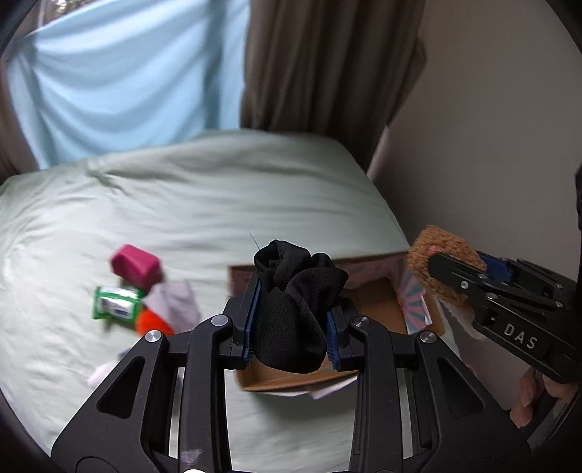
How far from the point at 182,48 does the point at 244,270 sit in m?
0.769

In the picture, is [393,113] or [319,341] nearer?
[319,341]

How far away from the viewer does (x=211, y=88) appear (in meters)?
0.685

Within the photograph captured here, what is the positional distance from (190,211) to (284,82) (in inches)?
17.25

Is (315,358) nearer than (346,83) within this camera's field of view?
Yes

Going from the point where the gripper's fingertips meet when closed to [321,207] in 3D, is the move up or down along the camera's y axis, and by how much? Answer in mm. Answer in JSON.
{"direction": "up", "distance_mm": 79}

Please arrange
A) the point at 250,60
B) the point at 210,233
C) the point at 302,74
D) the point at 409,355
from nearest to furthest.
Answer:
1. the point at 409,355
2. the point at 210,233
3. the point at 250,60
4. the point at 302,74

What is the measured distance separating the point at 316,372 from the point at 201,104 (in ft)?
2.939

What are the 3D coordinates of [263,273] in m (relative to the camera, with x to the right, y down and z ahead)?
(-0.011, 0.022, 0.101)

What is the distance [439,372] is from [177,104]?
0.943 metres

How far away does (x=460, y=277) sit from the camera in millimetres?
101

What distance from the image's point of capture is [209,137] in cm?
57.4

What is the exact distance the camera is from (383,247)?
1.548 ft

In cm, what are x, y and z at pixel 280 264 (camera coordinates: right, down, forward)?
(-0.4, 1.8, 10.3)

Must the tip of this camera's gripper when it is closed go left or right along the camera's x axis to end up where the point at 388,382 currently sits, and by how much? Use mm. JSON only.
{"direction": "right", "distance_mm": 28}

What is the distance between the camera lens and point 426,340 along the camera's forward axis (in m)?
0.062

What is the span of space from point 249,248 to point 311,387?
0.276 meters

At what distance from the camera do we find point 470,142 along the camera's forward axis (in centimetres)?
40.7

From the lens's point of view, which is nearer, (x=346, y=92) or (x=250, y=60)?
(x=250, y=60)

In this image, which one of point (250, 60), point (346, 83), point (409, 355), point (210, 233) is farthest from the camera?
point (346, 83)

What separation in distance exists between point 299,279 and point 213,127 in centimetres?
89.9

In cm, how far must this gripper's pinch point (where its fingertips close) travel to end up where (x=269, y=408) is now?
27.1

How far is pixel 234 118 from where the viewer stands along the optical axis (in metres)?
0.814

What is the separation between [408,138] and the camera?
621 mm

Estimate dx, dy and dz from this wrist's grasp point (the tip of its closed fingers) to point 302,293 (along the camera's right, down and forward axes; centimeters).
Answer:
(0.6, -0.7, -4.1)

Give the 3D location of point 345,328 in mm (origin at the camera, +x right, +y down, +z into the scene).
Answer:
(21, 38, 75)

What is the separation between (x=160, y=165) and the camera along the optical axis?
49.5 centimetres
